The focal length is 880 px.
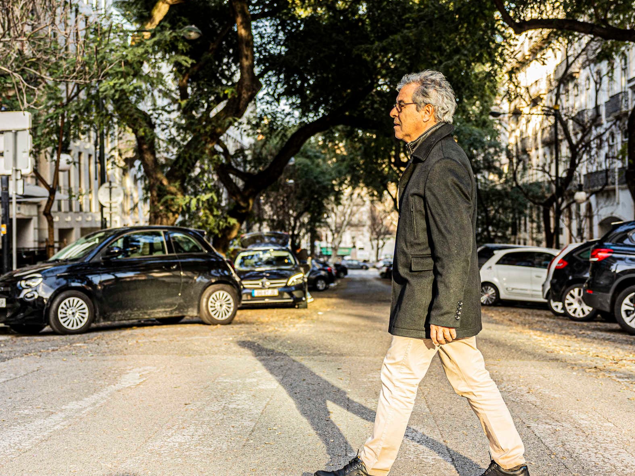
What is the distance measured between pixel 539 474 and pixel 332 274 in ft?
116

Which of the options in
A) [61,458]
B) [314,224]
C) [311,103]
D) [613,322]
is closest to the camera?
[61,458]

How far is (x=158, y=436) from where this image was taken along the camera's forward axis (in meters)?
5.83

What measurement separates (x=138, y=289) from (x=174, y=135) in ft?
28.8

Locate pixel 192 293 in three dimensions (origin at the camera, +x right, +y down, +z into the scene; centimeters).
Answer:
(-207, 92, 1447)

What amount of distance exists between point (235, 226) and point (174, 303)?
10840 millimetres

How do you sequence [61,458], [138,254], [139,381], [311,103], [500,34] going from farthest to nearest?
1. [311,103]
2. [500,34]
3. [138,254]
4. [139,381]
5. [61,458]

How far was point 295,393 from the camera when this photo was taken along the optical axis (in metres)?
7.56

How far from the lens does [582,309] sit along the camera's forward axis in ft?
55.4

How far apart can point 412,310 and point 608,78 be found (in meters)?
41.1

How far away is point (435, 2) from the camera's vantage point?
21252 millimetres

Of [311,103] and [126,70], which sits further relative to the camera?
[311,103]

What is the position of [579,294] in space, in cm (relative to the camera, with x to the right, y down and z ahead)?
(510, 111, 1706)

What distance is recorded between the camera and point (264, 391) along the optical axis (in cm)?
766

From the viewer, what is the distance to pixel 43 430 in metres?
6.05

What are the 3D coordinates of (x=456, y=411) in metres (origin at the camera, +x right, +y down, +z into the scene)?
(1.08, 1.34, 6.77)

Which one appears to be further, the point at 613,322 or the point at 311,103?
the point at 311,103

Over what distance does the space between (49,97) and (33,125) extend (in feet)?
6.83

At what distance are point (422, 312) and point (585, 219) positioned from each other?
4419 centimetres

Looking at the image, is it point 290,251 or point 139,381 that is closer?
point 139,381

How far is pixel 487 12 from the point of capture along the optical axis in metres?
18.3

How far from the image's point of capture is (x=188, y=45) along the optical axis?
20359mm

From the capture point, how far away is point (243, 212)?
83.6ft
